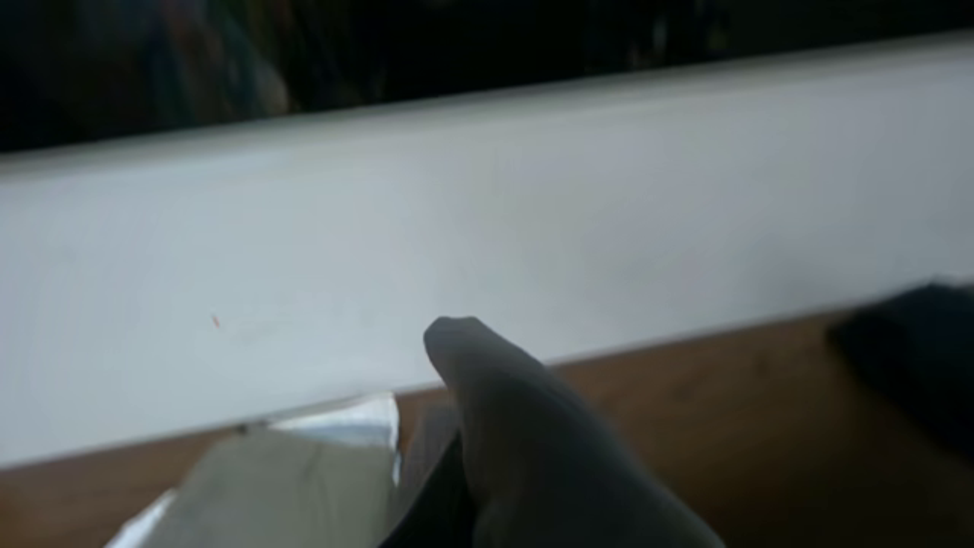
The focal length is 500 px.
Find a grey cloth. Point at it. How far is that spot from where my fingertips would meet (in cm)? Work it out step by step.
Where the fingertips would meet: at (486, 449), depth ≈ 9.5 cm
Grey cloth: at (282, 489), depth ≈ 54.4 cm
Ahead = object depth - fingertip depth = 54.4 - 9.5 = 44.9 cm
Right of the fingertips ≈ -23.1 cm
Down from the fingertips ≈ 20.4 cm
Distance = sqrt(ahead^2 + right^2 + down^2) = sqrt(44.9^2 + (-23.1)^2 + 20.4^2) = 54.5 cm
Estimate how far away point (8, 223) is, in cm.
50.5
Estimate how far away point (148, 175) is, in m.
0.51
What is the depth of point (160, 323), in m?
0.59
